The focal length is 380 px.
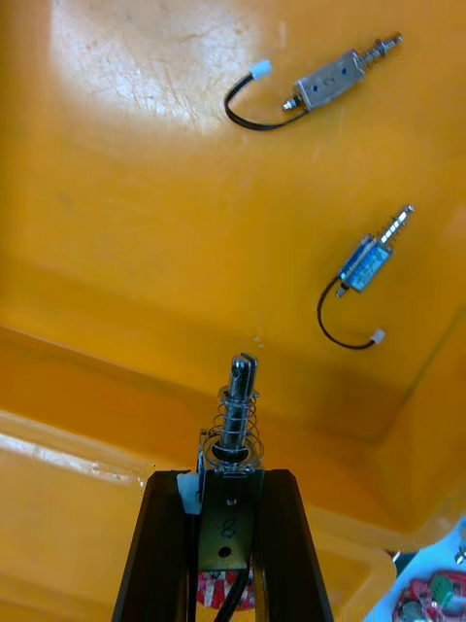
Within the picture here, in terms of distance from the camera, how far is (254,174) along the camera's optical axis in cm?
21.3

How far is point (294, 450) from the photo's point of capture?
0.820 ft

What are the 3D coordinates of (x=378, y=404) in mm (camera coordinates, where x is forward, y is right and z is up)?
(261, 106, -71)

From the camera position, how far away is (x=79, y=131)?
0.211 meters

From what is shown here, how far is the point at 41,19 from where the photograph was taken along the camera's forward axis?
19.2 cm

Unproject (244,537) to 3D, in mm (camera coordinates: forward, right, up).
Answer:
(92, 5, -57)

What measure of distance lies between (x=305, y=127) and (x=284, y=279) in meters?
0.085

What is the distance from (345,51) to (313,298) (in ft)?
0.434

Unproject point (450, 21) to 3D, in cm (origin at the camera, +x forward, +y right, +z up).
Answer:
(18.1, 10.9, 13.4)

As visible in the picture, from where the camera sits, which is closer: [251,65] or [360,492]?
[251,65]

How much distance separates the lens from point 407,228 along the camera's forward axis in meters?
0.218

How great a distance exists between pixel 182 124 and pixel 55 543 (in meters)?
0.361

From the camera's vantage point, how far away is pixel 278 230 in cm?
22.3

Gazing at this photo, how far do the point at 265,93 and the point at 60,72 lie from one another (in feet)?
0.359

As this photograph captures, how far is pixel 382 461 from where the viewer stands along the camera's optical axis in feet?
0.859

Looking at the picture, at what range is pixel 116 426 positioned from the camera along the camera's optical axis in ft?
0.724

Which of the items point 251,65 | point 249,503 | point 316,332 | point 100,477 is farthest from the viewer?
point 316,332

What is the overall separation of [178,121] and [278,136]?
0.055m

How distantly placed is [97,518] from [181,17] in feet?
1.190

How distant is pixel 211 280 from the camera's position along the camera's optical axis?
237 millimetres

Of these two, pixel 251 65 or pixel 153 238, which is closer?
pixel 251 65

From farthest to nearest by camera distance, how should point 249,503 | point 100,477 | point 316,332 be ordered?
point 316,332
point 100,477
point 249,503

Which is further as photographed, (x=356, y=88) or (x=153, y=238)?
(x=153, y=238)
